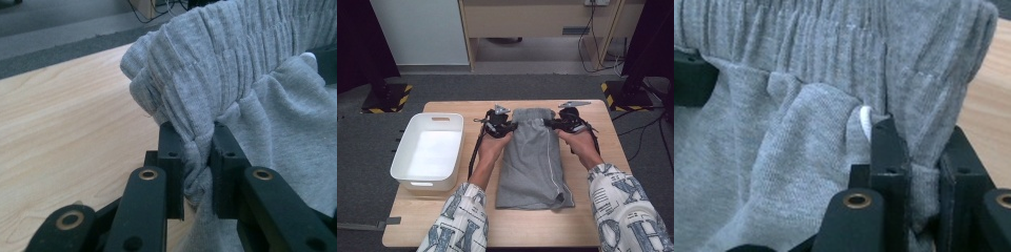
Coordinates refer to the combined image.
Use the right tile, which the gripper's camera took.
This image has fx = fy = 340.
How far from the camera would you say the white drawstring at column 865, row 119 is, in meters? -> about 0.114 meters
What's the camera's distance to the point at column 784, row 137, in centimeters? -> about 12.2 centimeters
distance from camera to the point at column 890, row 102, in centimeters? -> about 10.9 centimeters
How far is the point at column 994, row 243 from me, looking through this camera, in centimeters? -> about 6.2 centimeters
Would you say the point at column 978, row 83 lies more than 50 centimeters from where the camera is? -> no
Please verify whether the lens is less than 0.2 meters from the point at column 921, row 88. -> yes
